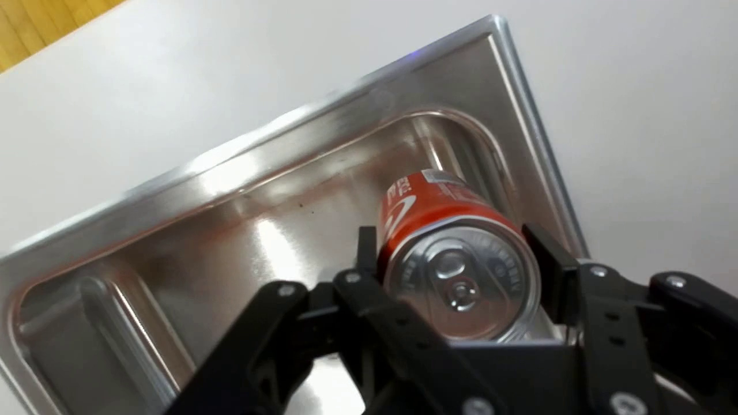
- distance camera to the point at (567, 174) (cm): 27.9
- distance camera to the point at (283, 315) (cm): 10.6
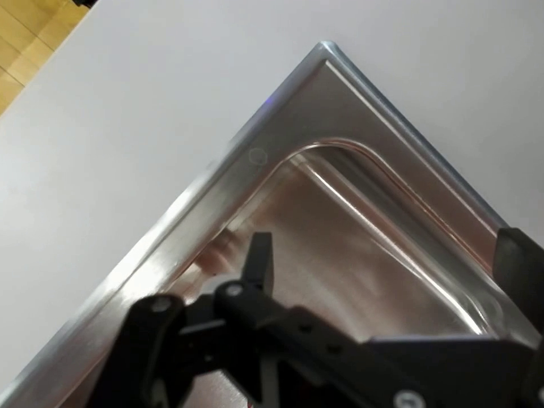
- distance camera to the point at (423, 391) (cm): 7.0
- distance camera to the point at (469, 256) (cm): 29.7
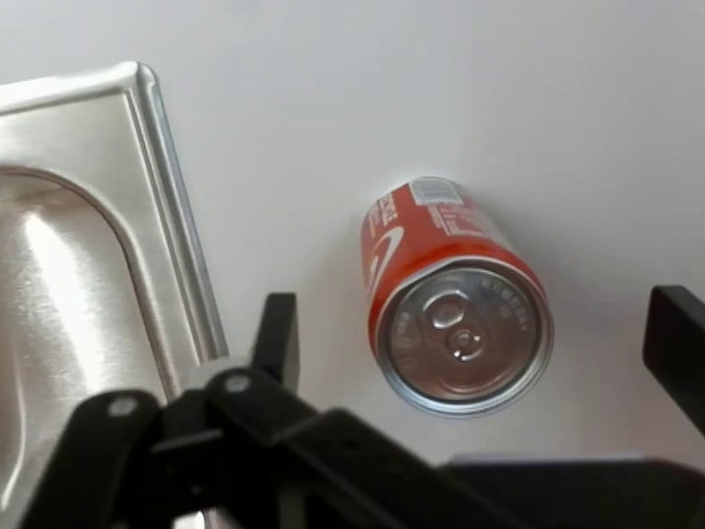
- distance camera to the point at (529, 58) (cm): 27.0
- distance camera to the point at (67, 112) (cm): 27.3
